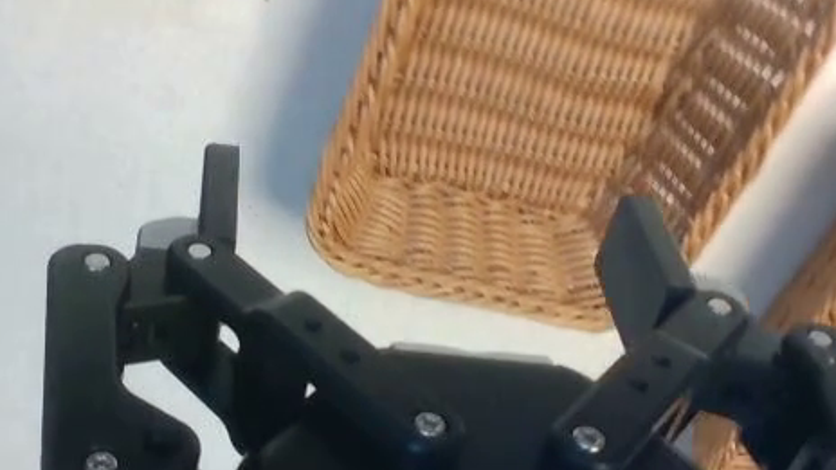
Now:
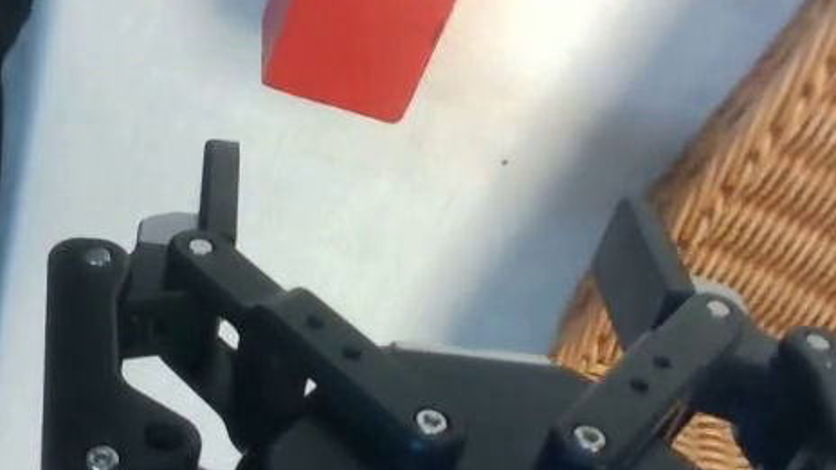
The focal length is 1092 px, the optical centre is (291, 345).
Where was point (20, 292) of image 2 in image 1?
out of view
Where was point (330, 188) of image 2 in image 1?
[125, 38]
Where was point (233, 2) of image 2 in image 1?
out of view
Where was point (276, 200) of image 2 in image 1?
[82, 55]
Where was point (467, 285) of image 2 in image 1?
[263, 119]
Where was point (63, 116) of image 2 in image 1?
out of view
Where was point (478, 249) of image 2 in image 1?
[264, 83]
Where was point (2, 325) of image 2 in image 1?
out of view
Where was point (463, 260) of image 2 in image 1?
[255, 95]
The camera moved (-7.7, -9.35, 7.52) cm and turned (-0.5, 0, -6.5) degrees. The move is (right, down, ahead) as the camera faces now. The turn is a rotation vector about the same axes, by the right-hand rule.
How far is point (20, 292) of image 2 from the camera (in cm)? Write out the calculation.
Same point in image 1: out of view, so can't triangulate
Depth by eye ~ 48.3 cm
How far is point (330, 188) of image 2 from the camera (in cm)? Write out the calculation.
Same point in image 1: (125, 38)
Lens distortion: small
Without the rotation = (125, 38) rotated by (0.5, 0, 6.5) degrees = (161, 11)
Parallax in y = 11 - 188 = -177 px
Pixels from centre = 11 - 345 = -334 px
Depth = (focal length * move down - pixels from centre * move ahead) / parallax = (1092 * (-9.35) - (-334) * 7.52) / (-177) = (-10210.2 - (-2511.68)) / (-177) = -7698.52 / (-177) = 43.5 cm
